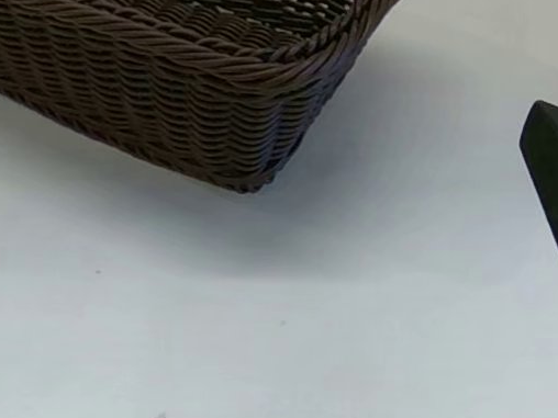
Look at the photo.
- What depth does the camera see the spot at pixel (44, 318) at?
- Depth: 11.4 inches.
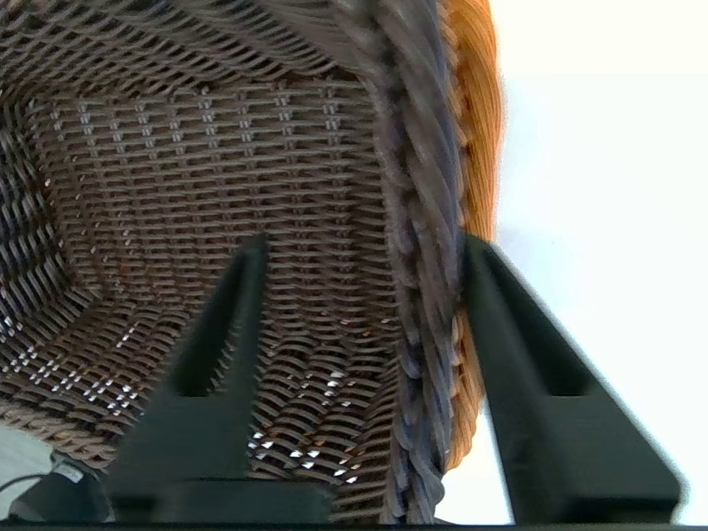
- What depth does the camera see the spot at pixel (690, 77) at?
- Depth: 8.8 inches.
